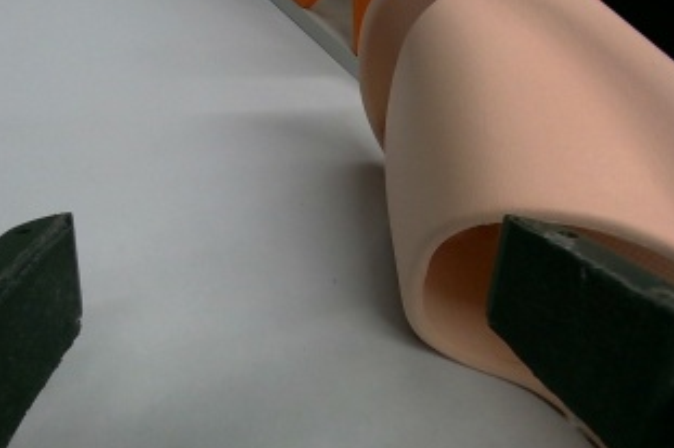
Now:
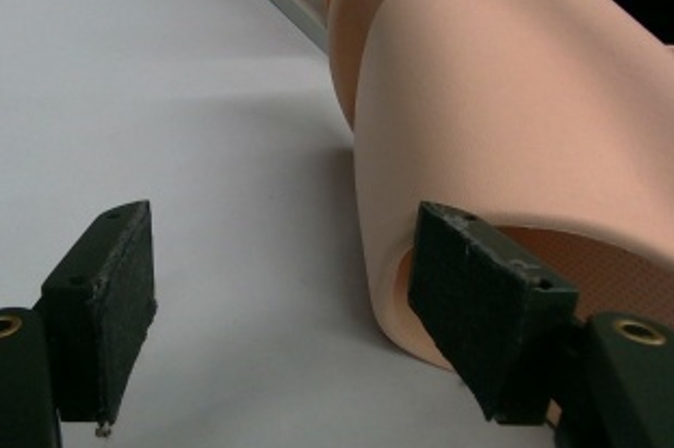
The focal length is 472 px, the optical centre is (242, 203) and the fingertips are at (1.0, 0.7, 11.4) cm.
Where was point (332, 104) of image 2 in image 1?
[359, 122]
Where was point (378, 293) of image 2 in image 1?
[407, 290]
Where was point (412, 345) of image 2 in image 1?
[444, 344]
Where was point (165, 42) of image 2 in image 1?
[199, 62]
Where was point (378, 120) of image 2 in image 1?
[407, 131]
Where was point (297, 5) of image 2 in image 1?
[324, 29]
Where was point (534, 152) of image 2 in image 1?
[554, 160]
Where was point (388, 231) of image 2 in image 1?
[418, 232]
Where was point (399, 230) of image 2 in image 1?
[429, 227]
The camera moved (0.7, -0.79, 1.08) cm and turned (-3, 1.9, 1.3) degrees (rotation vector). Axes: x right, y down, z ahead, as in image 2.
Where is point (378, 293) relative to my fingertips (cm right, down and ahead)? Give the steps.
Same point in image 1: (407, 290)
Lens distortion: small
Without the rotation = (407, 290) rotated by (3, -1.9, -1.3) degrees = (390, 260)
Parallax in y = 260 - 293 = -33 px
Pixels from centre = 260 - 203 = 57 px
Depth = (focal length * move down - pixels from centre * move ahead) / parallax = (472 * (-0.79) - 57 * 1.08) / (-33) = (-372.88 - 61.56) / (-33) = -434.44 / (-33) = 13.2 cm
Right of the camera = (x - centre x) * depth / focal length = (378 - 242) * 13.2 / 472 = 3.8 cm
Down from the camera = (y - centre y) * depth / focal length = (293 - 203) * 13.2 / 472 = 2.5 cm
Offset = (right, down, depth) - fingertips = (3.8, 2.5, 13.2) - (1.0, 0.7, 11.4) = (2.8, 1.8, 1.8) cm
Would the fingertips close on that exact spot? no
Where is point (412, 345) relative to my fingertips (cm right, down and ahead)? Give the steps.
Same point in image 1: (444, 344)
Lens distortion: small
Without the rotation = (444, 344) rotated by (3, -1.9, -1.3) degrees = (426, 311)
Parallax in y = 311 - 345 = -34 px
Pixels from centre = 311 - 203 = 108 px
Depth = (focal length * move down - pixels from centre * move ahead) / parallax = (472 * (-0.79) - 108 * 1.08) / (-34) = (-372.88 - 116.64) / (-34) = -489.52 / (-34) = 14.4 cm
Right of the camera = (x - centre x) * depth / focal length = (412 - 242) * 14.4 / 472 = 5.2 cm
Down from the camera = (y - centre y) * depth / focal length = (345 - 203) * 14.4 / 472 = 4.3 cm
Offset = (right, down, depth) - fingertips = (5.2, 4.3, 14.4) - (1.0, 0.7, 11.4) = (4.2, 3.6, 3.0) cm
Would the fingertips close on that exact spot? no
